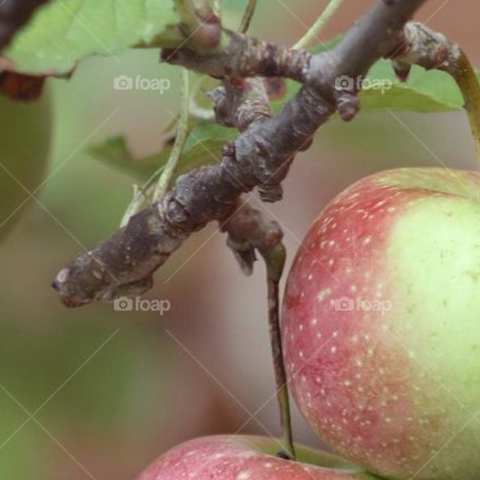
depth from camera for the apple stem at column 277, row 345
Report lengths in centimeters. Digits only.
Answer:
49.4
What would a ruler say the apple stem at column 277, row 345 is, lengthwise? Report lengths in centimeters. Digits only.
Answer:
4.1
